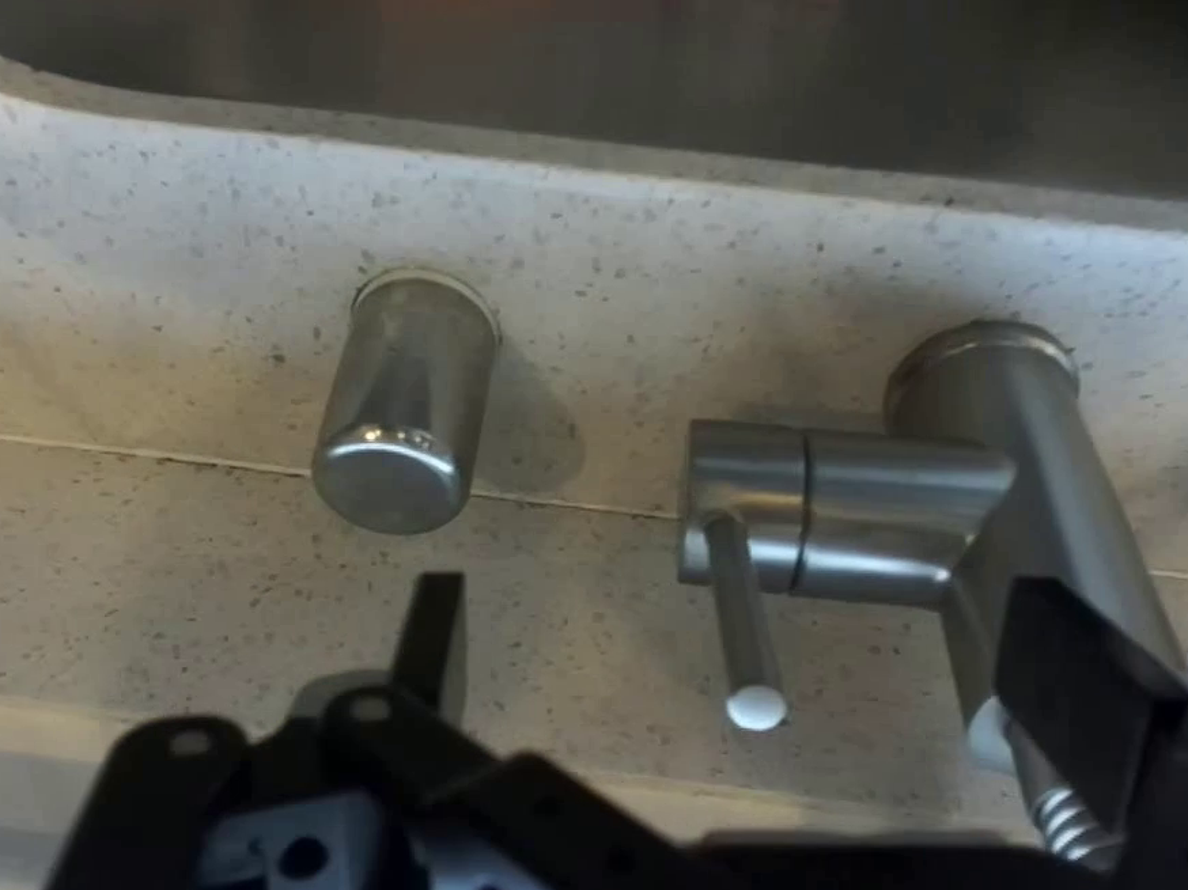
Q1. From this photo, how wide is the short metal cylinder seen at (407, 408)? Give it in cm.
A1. 4.1 cm or so.

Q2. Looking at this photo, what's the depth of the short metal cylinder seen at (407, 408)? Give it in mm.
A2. 256 mm, roughly.

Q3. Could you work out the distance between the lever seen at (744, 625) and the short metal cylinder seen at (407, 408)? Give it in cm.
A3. About 10.8 cm apart.

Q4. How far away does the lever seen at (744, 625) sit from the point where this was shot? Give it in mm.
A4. 193 mm.

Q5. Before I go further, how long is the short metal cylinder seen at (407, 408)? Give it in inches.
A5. 3.1 in end to end.

